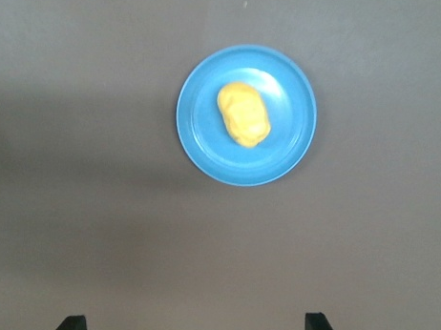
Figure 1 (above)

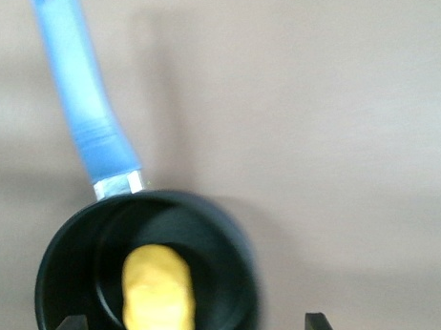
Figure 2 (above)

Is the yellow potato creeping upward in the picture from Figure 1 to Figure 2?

No.

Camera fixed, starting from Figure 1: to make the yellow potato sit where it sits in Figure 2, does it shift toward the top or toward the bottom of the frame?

Toward the bottom.

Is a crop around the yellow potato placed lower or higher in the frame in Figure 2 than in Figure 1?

Lower.

